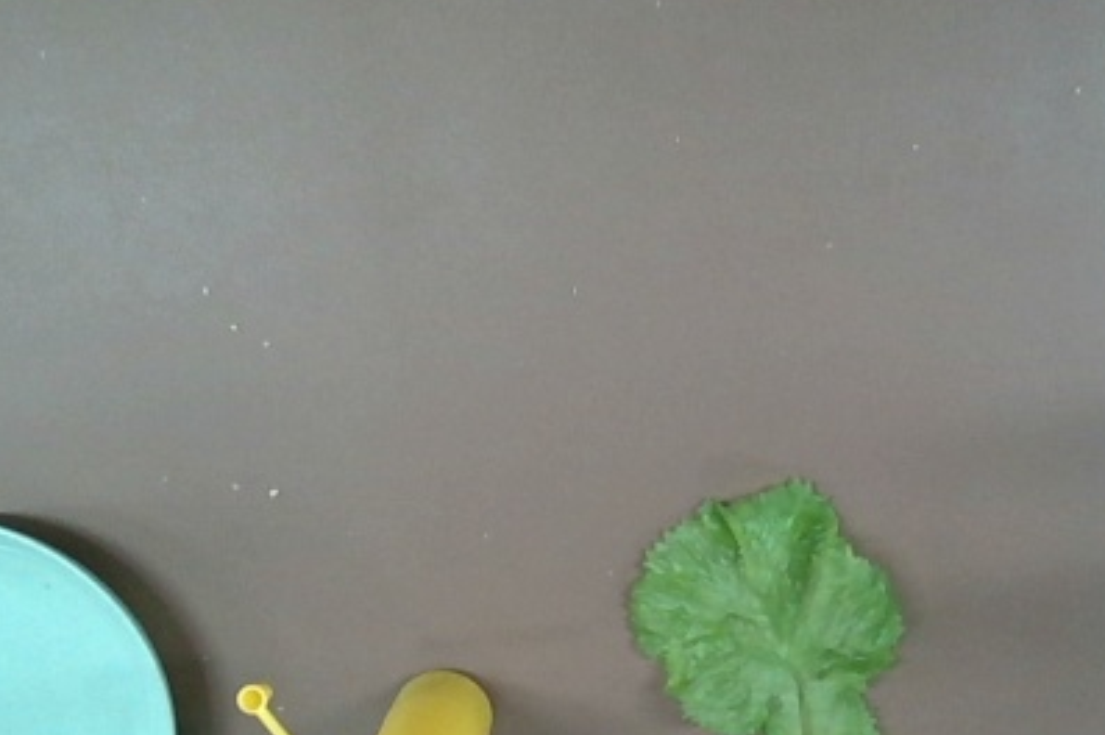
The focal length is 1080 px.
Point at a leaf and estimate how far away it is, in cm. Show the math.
Position in the image: (772, 625)
Edge pixels: (686, 715), (877, 571)
Span in the image = sqrt((877 - 686)^2 + (715 - 571)^2) = 239 px
True span ≈ 11.2 cm
Depth = focal length * true span / span in the image = 1080 * 11.2 / 239 = 50.6 cm
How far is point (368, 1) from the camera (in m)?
0.456
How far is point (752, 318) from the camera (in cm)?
48.2
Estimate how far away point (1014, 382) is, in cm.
48.6
